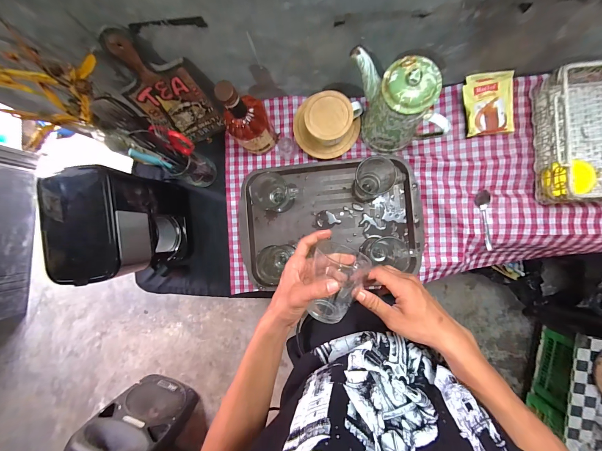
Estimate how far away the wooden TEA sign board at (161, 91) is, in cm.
53.3
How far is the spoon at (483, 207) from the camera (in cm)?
55.6
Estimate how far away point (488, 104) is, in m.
0.539
